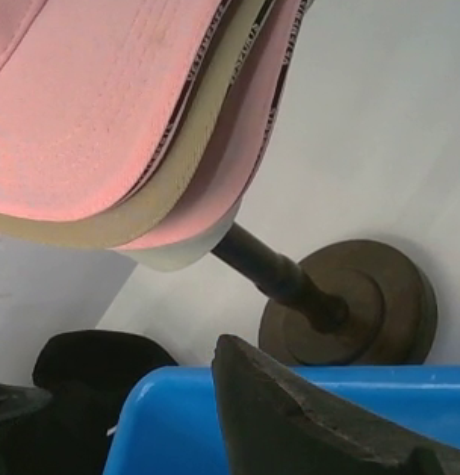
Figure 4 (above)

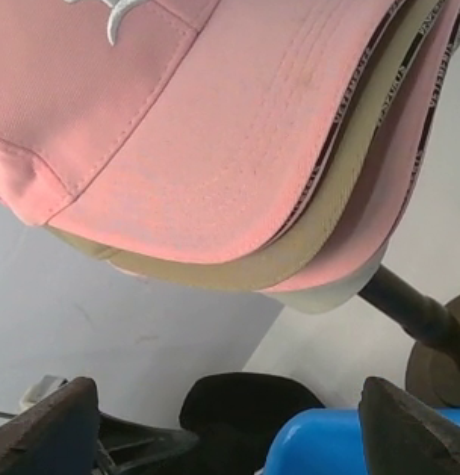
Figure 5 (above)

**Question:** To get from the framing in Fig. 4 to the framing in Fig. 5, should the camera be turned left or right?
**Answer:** left

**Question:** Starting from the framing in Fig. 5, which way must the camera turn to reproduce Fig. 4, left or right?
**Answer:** right

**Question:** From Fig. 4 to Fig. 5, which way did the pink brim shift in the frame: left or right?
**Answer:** right

